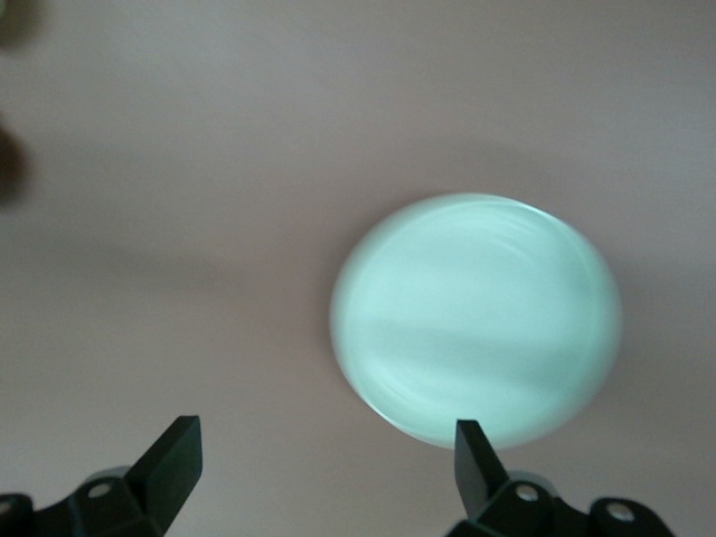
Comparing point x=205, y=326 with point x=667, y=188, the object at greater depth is point x=205, y=326.
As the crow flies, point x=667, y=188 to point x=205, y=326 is 41.5 centimetres.
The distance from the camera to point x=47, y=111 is 36.3 centimetres.
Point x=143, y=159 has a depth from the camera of 36.9 centimetres.
